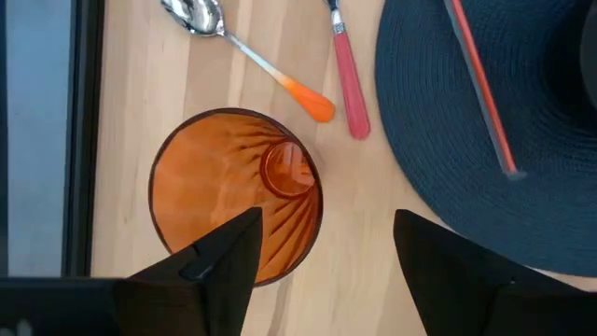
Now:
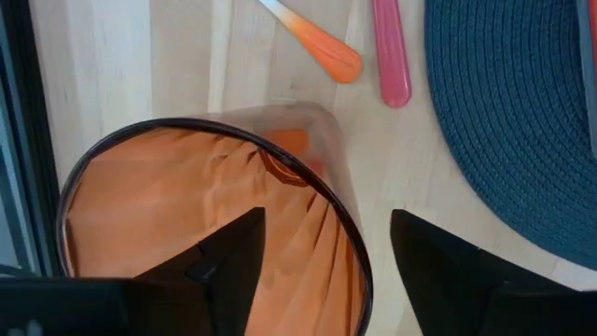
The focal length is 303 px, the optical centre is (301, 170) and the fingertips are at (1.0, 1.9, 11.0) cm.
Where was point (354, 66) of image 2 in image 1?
[329, 111]
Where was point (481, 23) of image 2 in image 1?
[412, 83]
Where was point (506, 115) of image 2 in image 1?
[438, 144]
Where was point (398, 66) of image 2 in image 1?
[359, 108]
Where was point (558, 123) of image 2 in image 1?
[474, 148]
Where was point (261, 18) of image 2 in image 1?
[265, 80]
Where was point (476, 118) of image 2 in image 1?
[418, 146]
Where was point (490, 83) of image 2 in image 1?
[424, 121]
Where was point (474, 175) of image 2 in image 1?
[423, 190]
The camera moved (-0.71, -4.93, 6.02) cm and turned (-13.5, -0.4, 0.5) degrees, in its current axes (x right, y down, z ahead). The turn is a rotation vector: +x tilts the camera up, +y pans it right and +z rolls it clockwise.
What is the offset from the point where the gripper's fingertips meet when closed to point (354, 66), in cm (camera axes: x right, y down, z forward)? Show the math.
Same point in image 1: (329, 111)
Lens distortion: small
Corrected for the turn = (329, 111) rotated by (13.5, 0.4, -0.5) degrees = (333, 31)
Disparity in y = 31 - 66 = -35 px
Pixels from centre = 31 - 170 = -139 px
Depth = (focal length * move down - pixels from centre * move ahead) / disparity = (303 * (-4.93) - (-139) * 6.02) / (-35) = (-1493.79 - (-836.78)) / (-35) = -657.01 / (-35) = 18.8 cm
Right of the camera = (x - centre x) * depth / focal length = (354 - 301) * 18.8 / 303 = 3.3 cm
Down from the camera = (y - centre y) * depth / focal length = (66 - 170) * 18.8 / 303 = -6.5 cm
Offset = (right, down, depth) - fingertips = (3.3, -6.5, 18.8) - (1.0, 1.9, 11.0) = (2.3, -8.4, 7.8) cm
Between the fingers? no
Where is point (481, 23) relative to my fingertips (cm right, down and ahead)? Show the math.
Same point in image 1: (412, 83)
Lens distortion: small
Corrected for the turn = (412, 83) rotated by (13.5, 0.4, -0.5) degrees = (425, -3)
Disparity in x = 425 - 481 = -56 px
Pixels from centre = 425 - 301 = 124 px
Depth = (focal length * move right - pixels from centre * move ahead) / disparity = (303 * (-0.71) - 124 * 6.02) / (-56) = (-215.13 - 746.48) / (-56) = -961.61 / (-56) = 17.2 cm
Right of the camera ~ 10.4 cm
Down from the camera ~ -8.5 cm
Offset = (right, down, depth) - fingertips = (10.4, -8.5, 17.2) - (1.0, 1.9, 11.0) = (9.4, -10.4, 6.2) cm
Between the fingers? no
